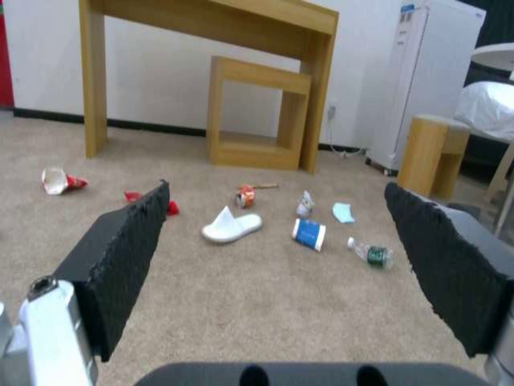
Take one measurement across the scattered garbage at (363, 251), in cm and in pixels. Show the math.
Real span ≈ 16.6 cm
Edges: (348, 247), (392, 261)
Span in pixels = √((392 − 348)² + (261 − 247)²) = 46 px
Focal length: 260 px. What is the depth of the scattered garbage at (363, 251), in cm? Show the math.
Distance = focal length × real span ÷ span in pixels = 260 × 16.6 ÷ 46 = 93.8 cm
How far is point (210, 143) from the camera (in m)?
1.690
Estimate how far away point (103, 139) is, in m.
1.574
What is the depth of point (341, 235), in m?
1.113
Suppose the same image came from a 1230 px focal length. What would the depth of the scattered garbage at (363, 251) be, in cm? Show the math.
Distance = focal length × real span ÷ span in pixels = 1230 × 16.6 ÷ 46 = 443.9 cm
